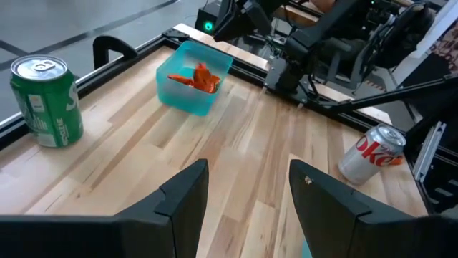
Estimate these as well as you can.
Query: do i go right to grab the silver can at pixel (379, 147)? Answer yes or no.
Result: yes
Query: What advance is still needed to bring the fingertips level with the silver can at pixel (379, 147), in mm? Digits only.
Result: 283
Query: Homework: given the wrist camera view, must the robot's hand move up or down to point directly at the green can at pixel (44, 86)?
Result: up
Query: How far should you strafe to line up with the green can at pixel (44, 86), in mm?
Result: left: 232
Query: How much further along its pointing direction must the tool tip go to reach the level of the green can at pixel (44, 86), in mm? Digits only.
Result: 176
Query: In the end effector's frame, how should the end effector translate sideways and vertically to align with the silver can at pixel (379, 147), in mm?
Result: right: 257 and down: 113
